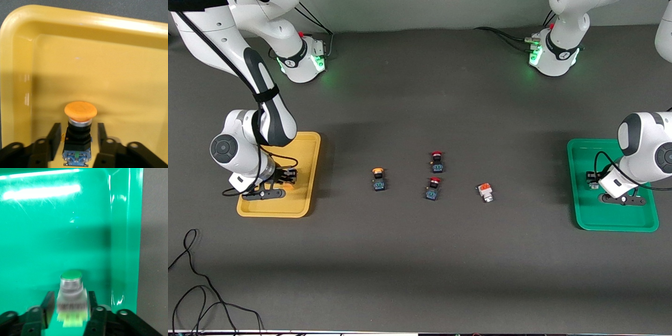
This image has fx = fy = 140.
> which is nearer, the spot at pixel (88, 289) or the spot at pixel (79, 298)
spot at pixel (79, 298)
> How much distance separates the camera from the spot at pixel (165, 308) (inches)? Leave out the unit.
7.9
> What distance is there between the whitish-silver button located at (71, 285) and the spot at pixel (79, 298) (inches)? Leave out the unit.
0.8
